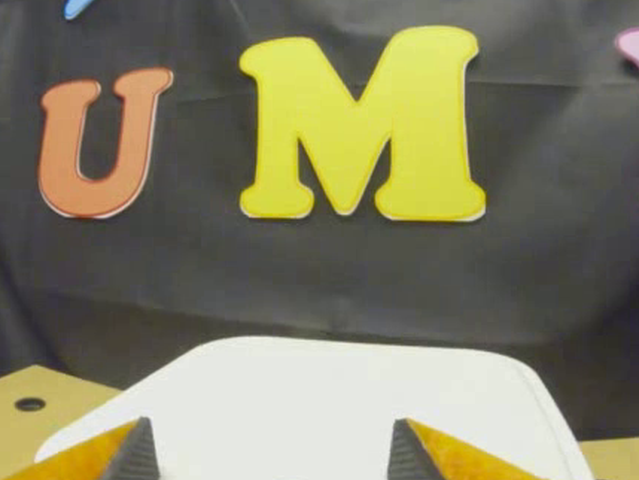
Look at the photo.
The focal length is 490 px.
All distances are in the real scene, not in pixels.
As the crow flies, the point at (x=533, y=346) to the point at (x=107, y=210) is 73.9 cm.
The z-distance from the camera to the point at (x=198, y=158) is 74.0 cm.
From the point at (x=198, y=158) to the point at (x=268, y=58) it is 21.4 cm.
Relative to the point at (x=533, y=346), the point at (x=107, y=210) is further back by 21.7 cm.
